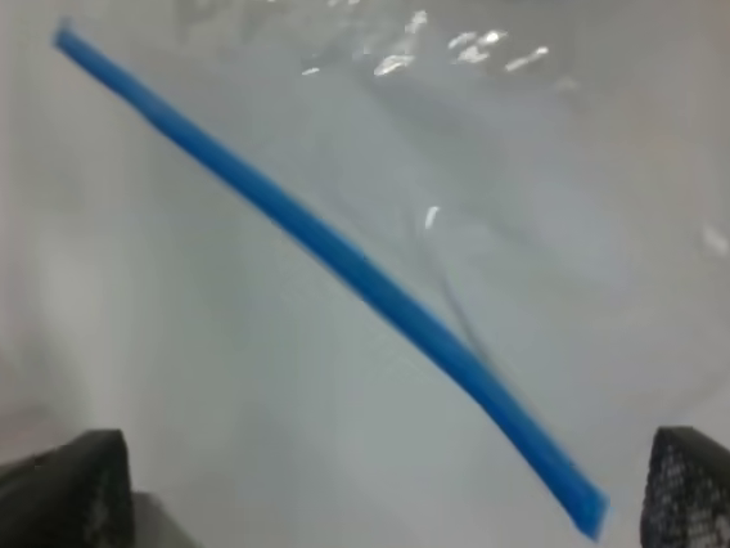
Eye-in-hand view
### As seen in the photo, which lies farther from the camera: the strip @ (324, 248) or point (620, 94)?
The strip @ (324, 248)

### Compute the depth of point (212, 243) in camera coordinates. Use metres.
0.423 m

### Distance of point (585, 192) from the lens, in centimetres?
24.8 cm

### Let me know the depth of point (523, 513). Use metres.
0.292 m

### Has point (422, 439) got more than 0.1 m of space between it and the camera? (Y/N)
Y

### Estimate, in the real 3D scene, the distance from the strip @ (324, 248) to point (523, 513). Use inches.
5.5 in

